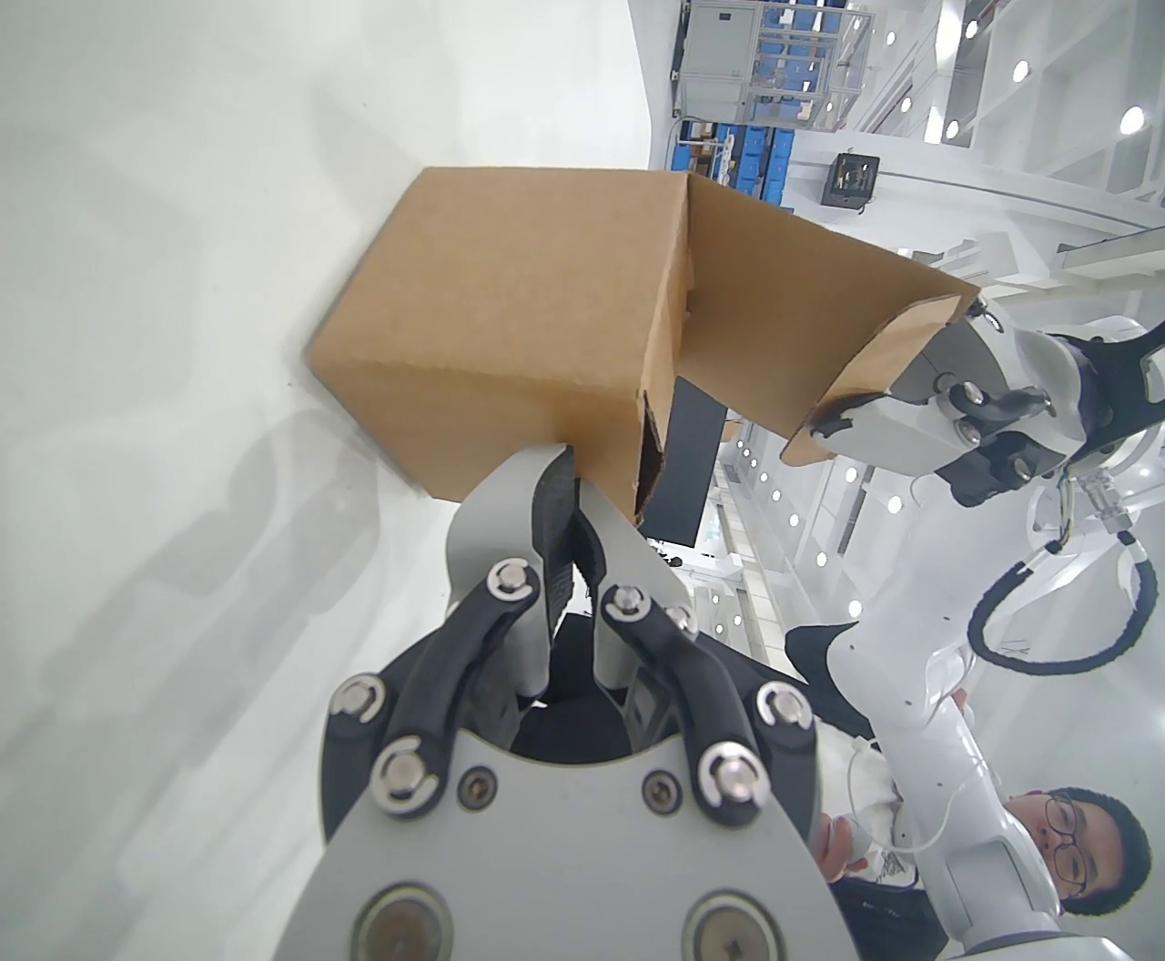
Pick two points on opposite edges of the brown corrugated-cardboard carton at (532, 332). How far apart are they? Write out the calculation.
Real size: about 15.9 cm
Endpoints: (330, 314), (896, 367)
Apparent size = sqrt((896 - 330)^2 + (367 - 314)^2) = 568 px
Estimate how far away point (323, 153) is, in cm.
9.8
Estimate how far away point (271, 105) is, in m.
0.083
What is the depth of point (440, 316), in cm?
10.6
